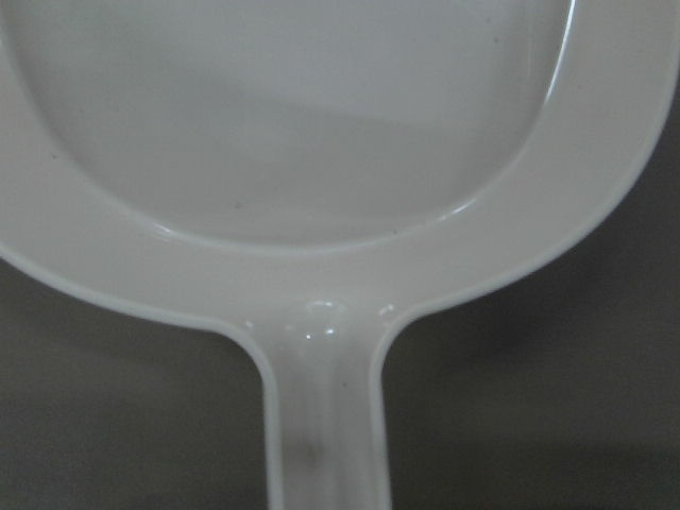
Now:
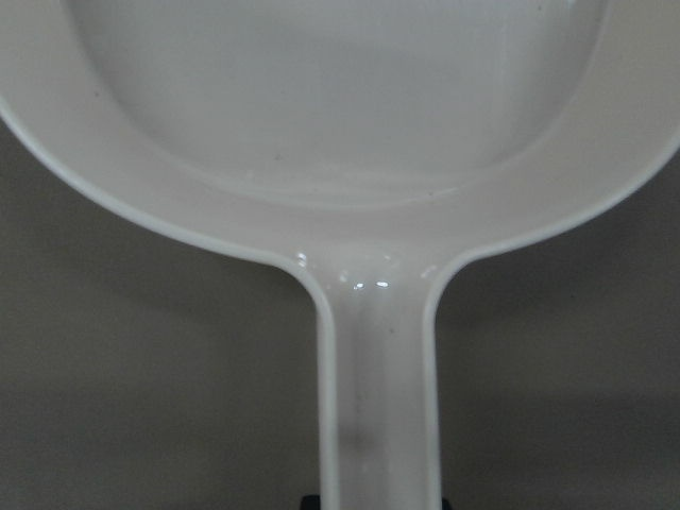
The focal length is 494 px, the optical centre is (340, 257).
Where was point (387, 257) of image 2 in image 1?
moved
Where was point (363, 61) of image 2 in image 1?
out of view
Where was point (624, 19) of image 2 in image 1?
out of view
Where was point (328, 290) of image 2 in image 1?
moved
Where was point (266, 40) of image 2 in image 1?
out of view
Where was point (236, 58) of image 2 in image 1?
out of view
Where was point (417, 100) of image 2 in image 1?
out of view
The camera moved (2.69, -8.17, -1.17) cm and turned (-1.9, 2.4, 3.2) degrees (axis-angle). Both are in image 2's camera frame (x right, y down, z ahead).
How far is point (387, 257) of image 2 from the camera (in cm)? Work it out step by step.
In image 1: it moved, so can't triangulate
Estimated depth ~ 14.2 cm
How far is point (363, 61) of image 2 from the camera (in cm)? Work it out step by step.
In image 1: out of view, so can't triangulate
Estimated depth ~ 17.4 cm
